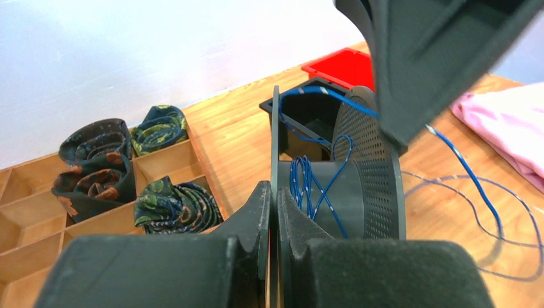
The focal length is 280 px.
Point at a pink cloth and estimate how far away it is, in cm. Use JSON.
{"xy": [503, 113], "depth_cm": 41.5}
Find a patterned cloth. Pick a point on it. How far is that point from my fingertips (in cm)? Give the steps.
Where the fingertips would meet: at (275, 191), depth: about 14.9 cm
Patterned cloth: at (176, 208), depth: about 29.9 cm
Ahead = object depth - fingertip depth = 29.9 - 14.9 = 15.0 cm
Right of the fingertips: about -10.8 cm
Down from the fingertips: about 3.8 cm
Total distance = sqrt(ahead^2 + right^2 + down^2) = sqrt(15.0^2 + (-10.8)^2 + 3.8^2) = 18.9 cm
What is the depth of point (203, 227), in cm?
29.7
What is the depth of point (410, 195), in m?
0.358
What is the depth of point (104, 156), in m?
0.364
